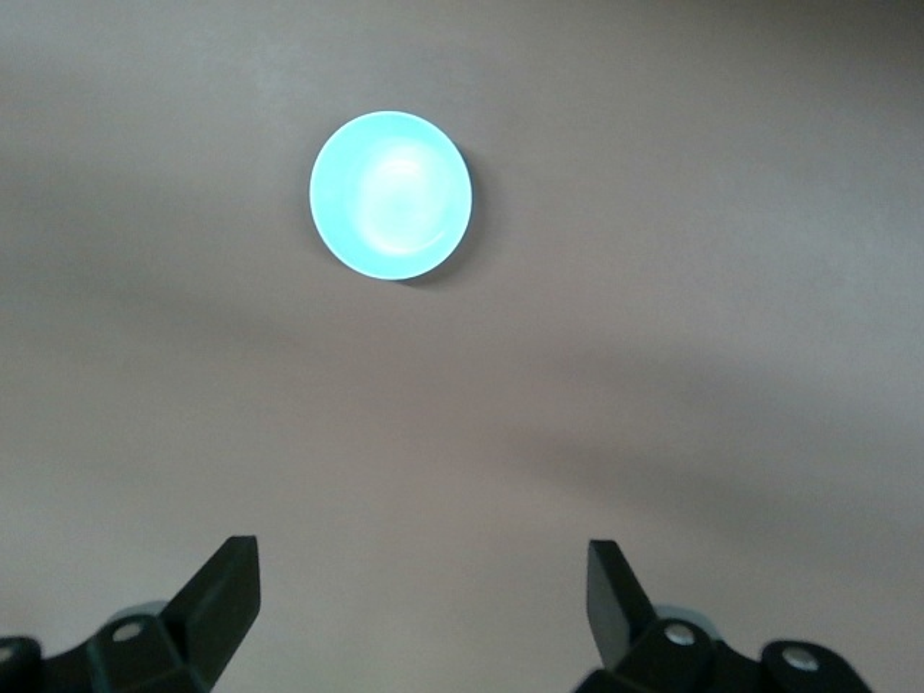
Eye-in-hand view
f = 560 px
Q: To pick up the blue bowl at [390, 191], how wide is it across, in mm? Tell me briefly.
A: The estimated width of the blue bowl at [390, 191] is 122 millimeters.
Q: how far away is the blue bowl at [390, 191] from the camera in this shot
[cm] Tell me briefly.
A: Relative to the camera, the blue bowl at [390, 191] sits at a depth of 44.3 centimeters.
